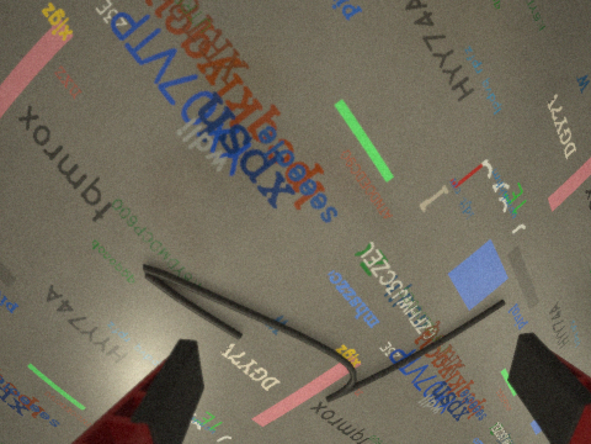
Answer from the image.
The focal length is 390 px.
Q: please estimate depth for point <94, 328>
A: Approx. 15.2 centimetres.
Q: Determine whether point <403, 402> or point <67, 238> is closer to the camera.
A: Point <67, 238>.
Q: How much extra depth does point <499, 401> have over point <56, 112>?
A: Approx. 9.6 centimetres.
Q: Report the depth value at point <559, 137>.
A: Approx. 15.4 centimetres.
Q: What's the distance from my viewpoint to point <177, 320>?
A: Approx. 15.7 centimetres.
